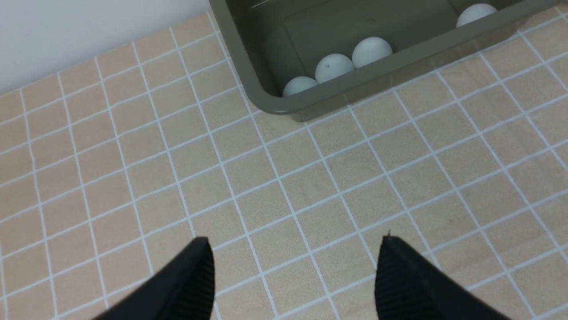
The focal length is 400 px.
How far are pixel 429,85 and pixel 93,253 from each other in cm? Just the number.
36.8
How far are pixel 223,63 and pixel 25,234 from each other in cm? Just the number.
26.8
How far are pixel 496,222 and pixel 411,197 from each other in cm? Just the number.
7.3
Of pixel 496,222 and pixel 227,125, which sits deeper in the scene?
pixel 227,125
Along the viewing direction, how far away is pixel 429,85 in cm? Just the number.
40.4
